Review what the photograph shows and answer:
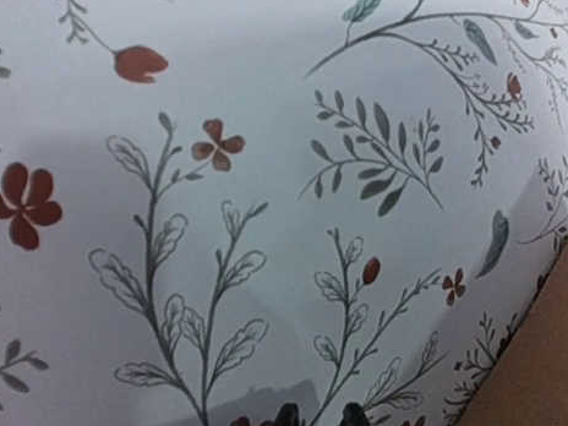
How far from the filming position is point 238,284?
9.9cm

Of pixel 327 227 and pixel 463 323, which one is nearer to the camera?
pixel 327 227

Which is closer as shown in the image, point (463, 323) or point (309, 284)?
point (309, 284)

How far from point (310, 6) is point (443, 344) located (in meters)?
0.12

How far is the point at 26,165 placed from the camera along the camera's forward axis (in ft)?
0.25

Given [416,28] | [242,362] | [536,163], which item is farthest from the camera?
[536,163]

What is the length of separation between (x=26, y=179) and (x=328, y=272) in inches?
3.05

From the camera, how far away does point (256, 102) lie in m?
0.10

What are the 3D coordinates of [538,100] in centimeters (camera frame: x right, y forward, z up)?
(11.4, 15.9, 5.1)

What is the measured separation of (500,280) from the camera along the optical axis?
14.7cm

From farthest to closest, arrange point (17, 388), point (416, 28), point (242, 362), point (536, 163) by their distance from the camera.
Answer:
point (536, 163) → point (416, 28) → point (242, 362) → point (17, 388)

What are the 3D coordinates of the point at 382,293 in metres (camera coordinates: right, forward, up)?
(0.029, 0.119, -0.024)

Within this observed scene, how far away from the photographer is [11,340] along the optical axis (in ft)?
0.25

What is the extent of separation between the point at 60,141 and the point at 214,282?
47mm

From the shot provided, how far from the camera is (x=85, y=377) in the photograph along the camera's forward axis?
82mm

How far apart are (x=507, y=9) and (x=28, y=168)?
0.18 m

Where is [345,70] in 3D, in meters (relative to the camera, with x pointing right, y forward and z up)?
(0.017, 0.111, 0.040)

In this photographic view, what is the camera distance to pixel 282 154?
103 millimetres

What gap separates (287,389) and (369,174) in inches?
2.51

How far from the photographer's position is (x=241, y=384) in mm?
100

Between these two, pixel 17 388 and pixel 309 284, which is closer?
pixel 17 388

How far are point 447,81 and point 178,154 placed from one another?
3.69 inches

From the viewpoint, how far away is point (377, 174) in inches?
4.61
